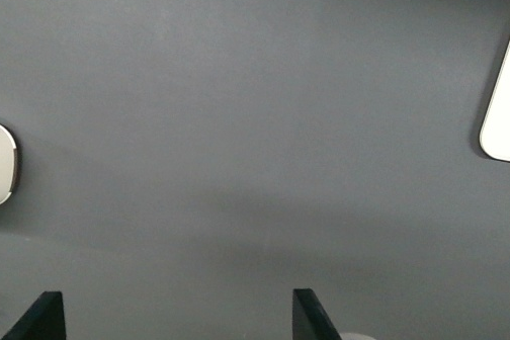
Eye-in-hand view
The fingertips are 436 millimeters off the table.
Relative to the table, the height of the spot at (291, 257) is 0 millimeters.
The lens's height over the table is 583 millimeters.
